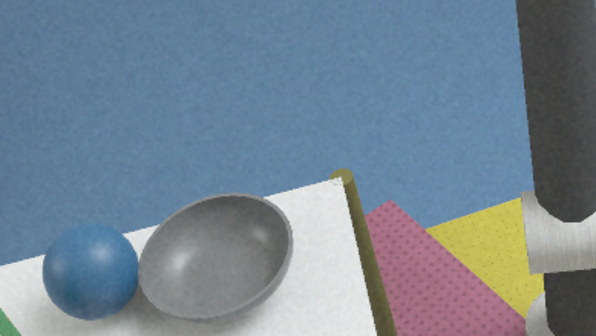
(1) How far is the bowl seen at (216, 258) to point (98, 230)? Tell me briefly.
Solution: Somewhere around 8.7 centimetres.
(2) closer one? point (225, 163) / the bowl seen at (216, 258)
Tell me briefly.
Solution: The bowl seen at (216, 258) is closer to the camera.
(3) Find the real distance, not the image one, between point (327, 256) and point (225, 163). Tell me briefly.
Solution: About 159.4 centimetres, straight-line.
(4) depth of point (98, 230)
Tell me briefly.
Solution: Point (98, 230) sits about 64.2 centimetres away.
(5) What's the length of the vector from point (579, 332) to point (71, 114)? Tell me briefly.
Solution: My estimate is 188.9 centimetres.
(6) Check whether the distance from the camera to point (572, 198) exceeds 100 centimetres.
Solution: Nope
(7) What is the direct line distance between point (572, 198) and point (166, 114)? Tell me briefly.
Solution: Just about 176.2 centimetres.
